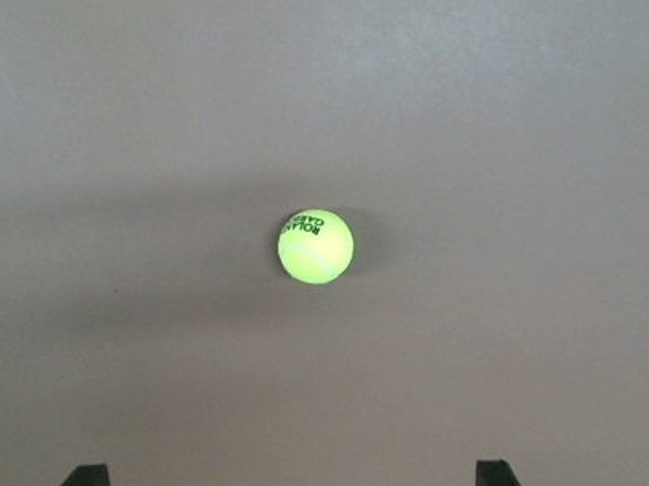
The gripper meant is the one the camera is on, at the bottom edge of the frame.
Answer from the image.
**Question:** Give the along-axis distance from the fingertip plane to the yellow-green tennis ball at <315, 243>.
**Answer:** Approximately 38.0 cm.

